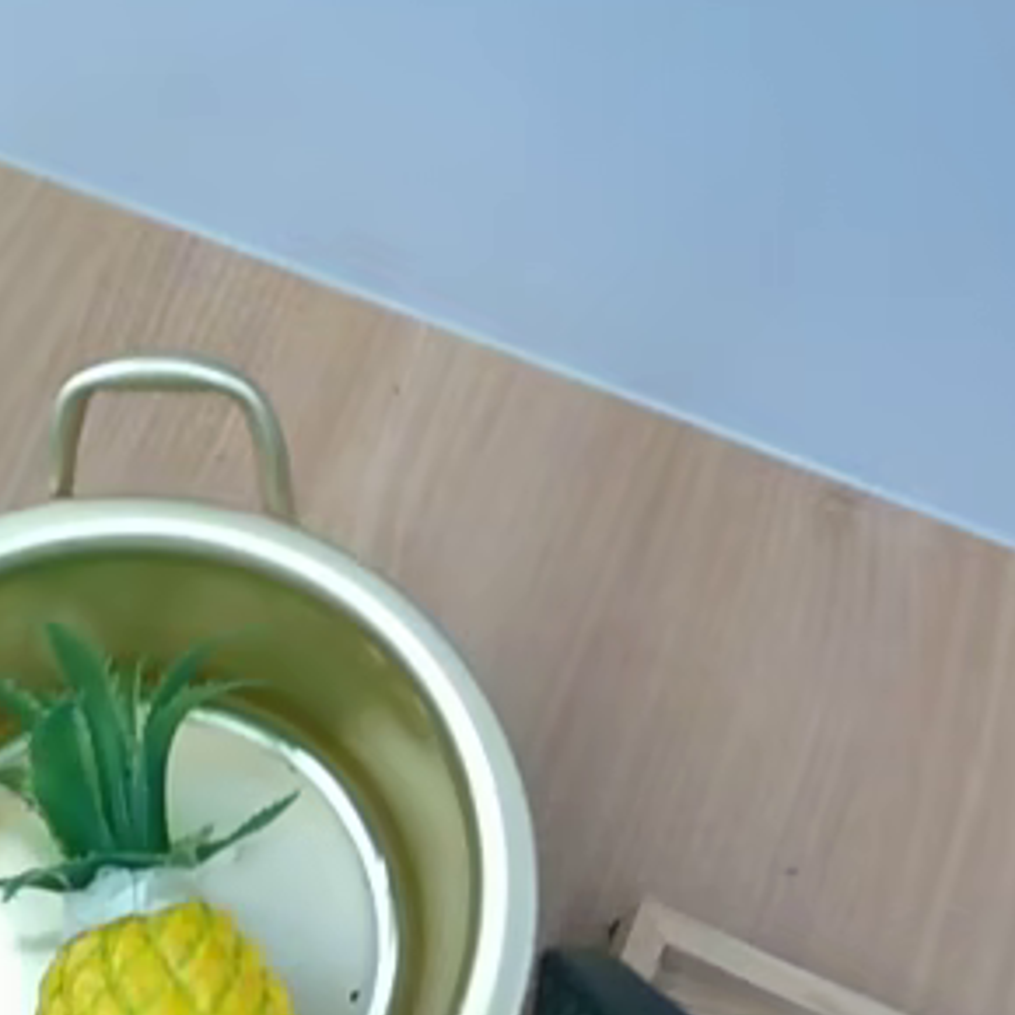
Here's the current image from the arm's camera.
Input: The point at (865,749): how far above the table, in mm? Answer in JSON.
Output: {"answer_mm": 0}
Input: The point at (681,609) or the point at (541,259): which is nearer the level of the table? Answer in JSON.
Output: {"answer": "point at (681,609)"}
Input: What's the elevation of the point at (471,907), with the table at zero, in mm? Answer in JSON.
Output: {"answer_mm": 70}
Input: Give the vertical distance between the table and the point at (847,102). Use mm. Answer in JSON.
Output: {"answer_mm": 129}
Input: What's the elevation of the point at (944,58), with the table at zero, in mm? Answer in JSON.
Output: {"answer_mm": 147}
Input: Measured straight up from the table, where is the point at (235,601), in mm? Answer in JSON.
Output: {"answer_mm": 60}
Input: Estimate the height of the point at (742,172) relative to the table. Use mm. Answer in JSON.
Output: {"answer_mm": 101}
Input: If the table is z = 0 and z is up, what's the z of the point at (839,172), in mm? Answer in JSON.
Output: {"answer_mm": 111}
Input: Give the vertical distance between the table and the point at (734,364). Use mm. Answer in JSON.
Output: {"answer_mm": 36}
